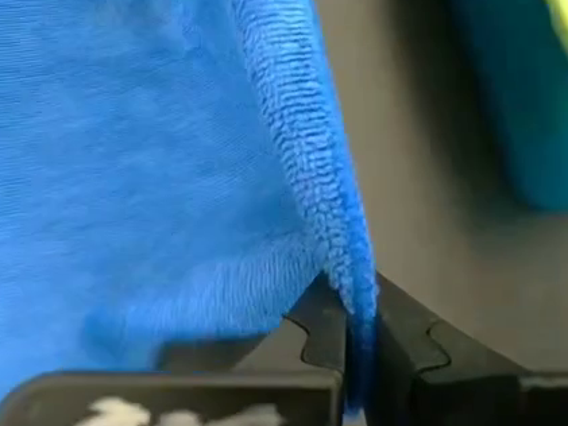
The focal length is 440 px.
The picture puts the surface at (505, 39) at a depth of 19.8 centimeters.
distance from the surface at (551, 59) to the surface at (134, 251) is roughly 18.7 centimeters
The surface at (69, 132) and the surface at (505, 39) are 20.2 centimeters apart.
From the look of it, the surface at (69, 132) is 19.6 centimeters from the camera.
